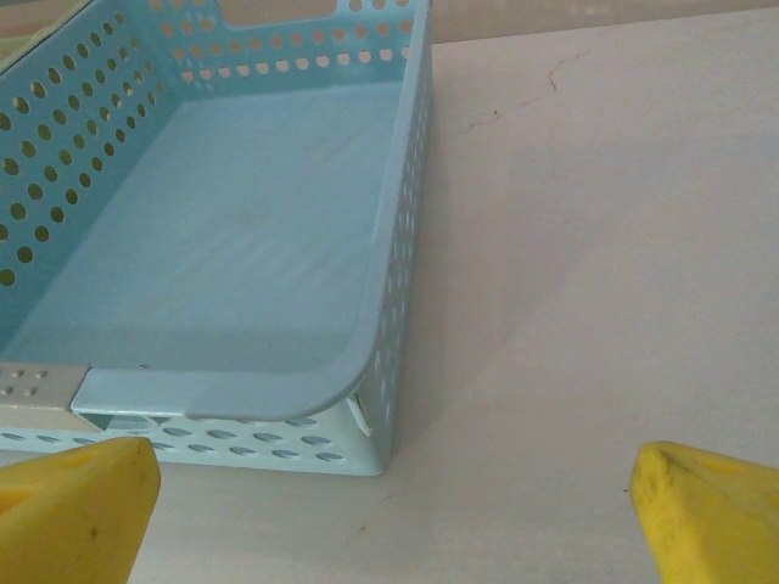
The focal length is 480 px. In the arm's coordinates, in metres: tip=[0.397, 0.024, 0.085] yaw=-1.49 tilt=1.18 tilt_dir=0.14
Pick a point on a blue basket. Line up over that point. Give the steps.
Blue basket: pixel (212, 179)
Going straight down, the gripper lands at: (424, 550)
Offset right in the image ≈ -0.120 m
Offset up in the image ≈ 0.202 m
Image right, in the arm's axes = (cos(yaw), sin(yaw)) = (cos(-1.49), sin(-1.49)) = (0.081, -0.997)
Image up, in the arm's axes = (-sin(yaw), cos(yaw)) = (0.997, 0.081)
Move = offset right × image right + offset up × image up = -0.120 × (0.081, -0.997) + 0.202 × (0.997, 0.081) = (0.192, 0.136) m
Target = tip + move = (0.397, 0.024) + (0.192, 0.136) = (0.589, 0.160) m
Distance to move = √(0.192² + 0.136²) = 0.235 m
Lined up before the move (within 0.02 m)? 0.235 ≥ 0.02, so no
